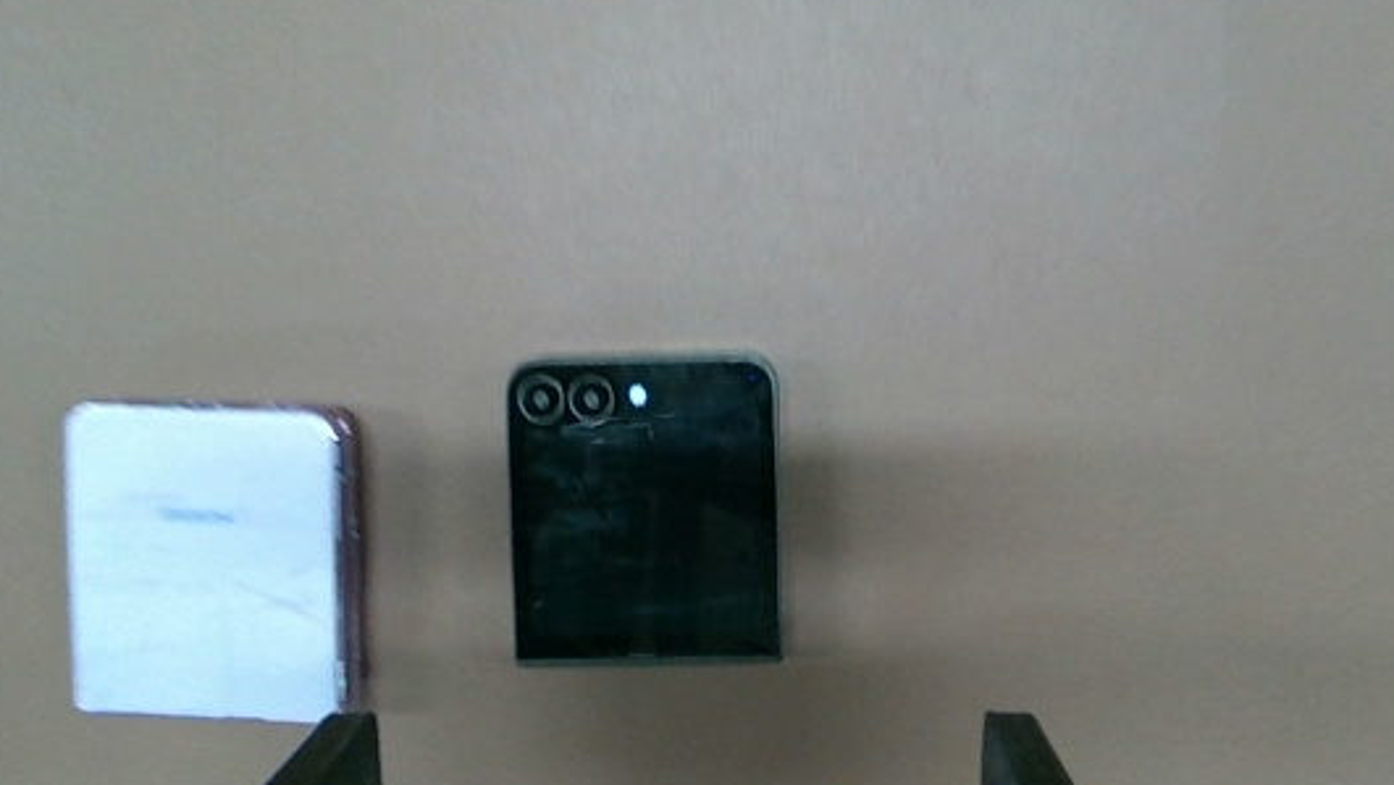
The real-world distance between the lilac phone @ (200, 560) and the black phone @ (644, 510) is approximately 119 millimetres.
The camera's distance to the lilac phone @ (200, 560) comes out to 269 millimetres.
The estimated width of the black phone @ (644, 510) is 70 millimetres.
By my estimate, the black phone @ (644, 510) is 267 millimetres from the camera.
